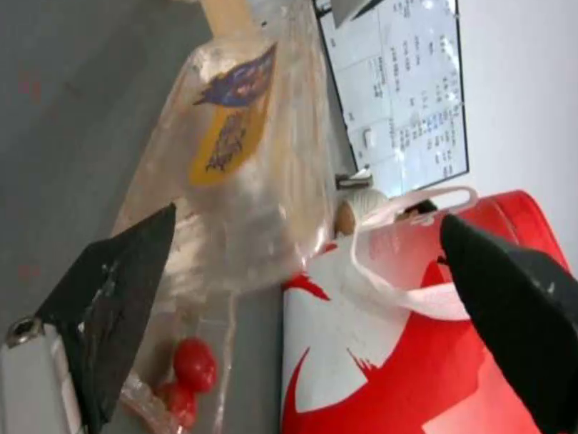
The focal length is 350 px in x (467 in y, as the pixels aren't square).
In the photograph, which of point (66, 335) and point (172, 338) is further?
point (172, 338)

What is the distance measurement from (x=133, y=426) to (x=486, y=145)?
3230mm

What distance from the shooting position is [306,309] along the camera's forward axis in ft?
1.337

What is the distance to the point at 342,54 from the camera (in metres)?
2.989

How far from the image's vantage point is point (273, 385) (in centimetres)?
37.2

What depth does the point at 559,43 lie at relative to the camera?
2.426m

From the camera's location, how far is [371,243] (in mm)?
351

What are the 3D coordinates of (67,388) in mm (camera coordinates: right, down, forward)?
(-45, 26, 69)

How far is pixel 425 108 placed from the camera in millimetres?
2909

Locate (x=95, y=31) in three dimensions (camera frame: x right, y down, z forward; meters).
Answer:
(-0.123, -0.088, 0.216)

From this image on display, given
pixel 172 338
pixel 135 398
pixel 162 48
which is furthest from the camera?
pixel 162 48

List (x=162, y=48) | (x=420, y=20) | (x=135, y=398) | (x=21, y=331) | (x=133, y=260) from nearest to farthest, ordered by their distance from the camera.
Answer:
(x=21, y=331)
(x=133, y=260)
(x=135, y=398)
(x=162, y=48)
(x=420, y=20)

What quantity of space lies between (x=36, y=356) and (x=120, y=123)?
0.582 feet

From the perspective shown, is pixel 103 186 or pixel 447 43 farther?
pixel 447 43

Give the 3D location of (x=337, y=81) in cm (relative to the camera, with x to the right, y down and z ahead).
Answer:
(43.4, -91.3, 313.2)

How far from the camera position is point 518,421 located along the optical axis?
25.8 cm

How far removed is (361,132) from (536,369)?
349.1cm

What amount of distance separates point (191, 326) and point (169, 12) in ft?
0.713

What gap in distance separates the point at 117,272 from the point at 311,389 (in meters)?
0.284

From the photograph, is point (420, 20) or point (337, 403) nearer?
point (337, 403)

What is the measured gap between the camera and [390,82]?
316.4cm

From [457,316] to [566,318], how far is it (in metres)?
0.224

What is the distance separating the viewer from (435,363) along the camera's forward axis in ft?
0.933
